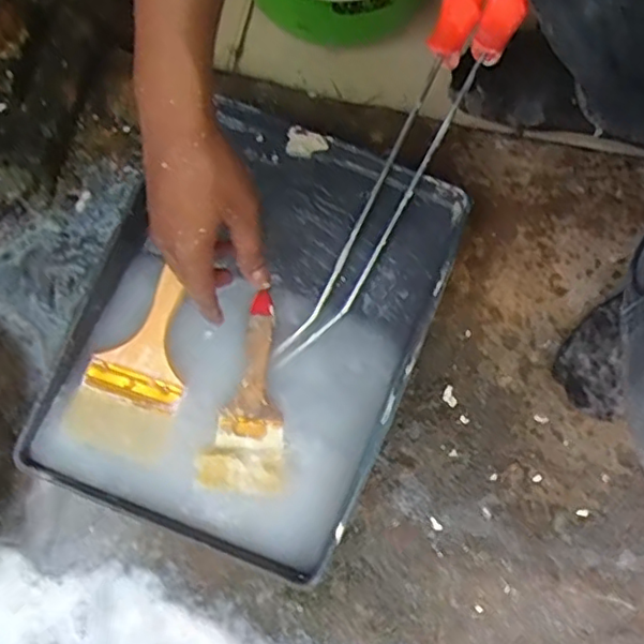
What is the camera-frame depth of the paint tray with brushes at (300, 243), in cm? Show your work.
Opposite edges: (336, 137), (174, 531)
Real size across the view ≈ 36.5 cm
Apparent size = √((336 - 174)² + (531 - 137)²) = 426 px
Focal length ≈ 670 px
Depth = focal length · real size / apparent size = 670 · 36.5 / 426 = 57.4 cm
